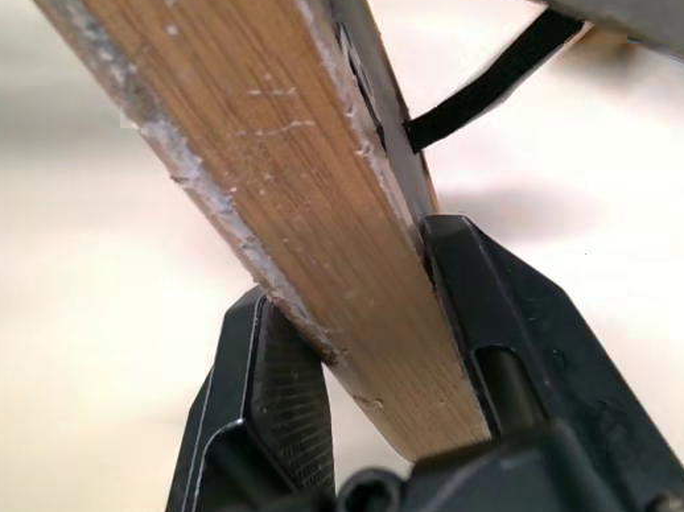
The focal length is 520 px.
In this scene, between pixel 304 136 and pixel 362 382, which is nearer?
pixel 304 136

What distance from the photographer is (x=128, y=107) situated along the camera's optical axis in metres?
0.06

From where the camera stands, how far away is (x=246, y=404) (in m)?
0.07

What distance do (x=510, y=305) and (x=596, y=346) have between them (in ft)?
0.04

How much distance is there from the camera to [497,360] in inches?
2.49

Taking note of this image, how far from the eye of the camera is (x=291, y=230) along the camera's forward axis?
2.64 inches

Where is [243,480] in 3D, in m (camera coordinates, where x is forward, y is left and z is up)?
(0.065, 0.012, -0.028)

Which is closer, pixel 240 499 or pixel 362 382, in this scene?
pixel 240 499

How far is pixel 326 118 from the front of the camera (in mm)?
60

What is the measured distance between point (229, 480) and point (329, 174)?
0.04 meters

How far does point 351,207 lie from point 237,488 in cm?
3.8

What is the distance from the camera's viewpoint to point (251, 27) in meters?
0.06

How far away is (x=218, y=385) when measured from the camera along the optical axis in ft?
0.23

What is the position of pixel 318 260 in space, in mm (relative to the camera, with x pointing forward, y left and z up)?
(70, 3, -1)

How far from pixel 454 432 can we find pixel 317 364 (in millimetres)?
33

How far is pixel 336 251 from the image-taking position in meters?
0.07

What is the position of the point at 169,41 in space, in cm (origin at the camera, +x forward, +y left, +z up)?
(5.6, 1.9, 2.4)

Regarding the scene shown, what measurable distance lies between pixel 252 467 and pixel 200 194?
0.04m

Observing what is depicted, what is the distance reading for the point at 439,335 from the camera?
82 millimetres

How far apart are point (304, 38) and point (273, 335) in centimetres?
4.2

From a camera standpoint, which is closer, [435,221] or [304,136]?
[304,136]
